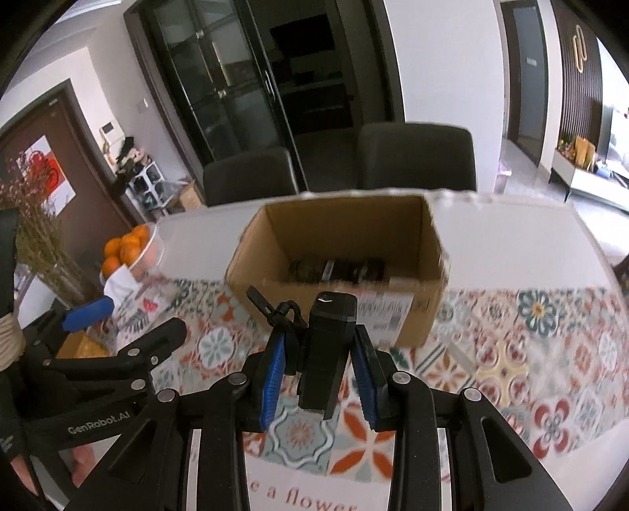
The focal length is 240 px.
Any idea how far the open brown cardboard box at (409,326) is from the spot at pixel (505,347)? 17.9 centimeters.
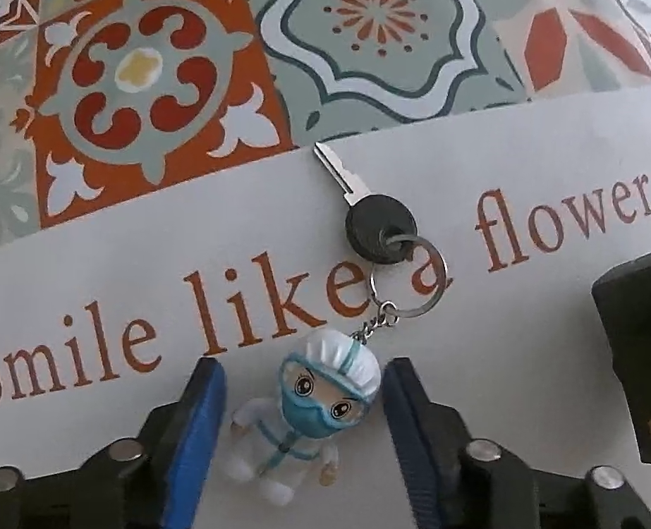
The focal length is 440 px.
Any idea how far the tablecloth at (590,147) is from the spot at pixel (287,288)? 12.8 centimeters.
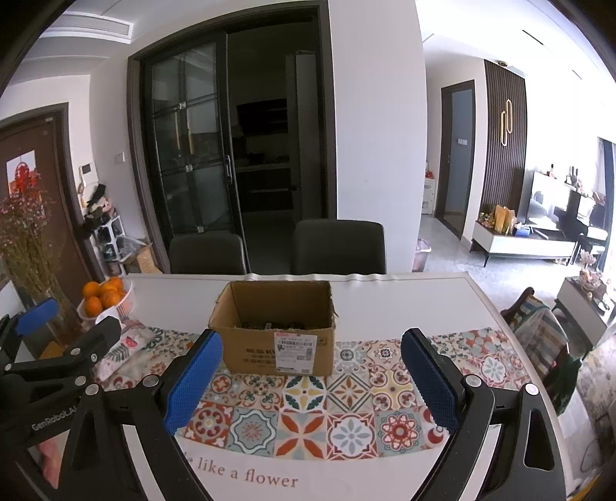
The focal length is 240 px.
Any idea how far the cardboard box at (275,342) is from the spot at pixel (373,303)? 36.1 centimeters.
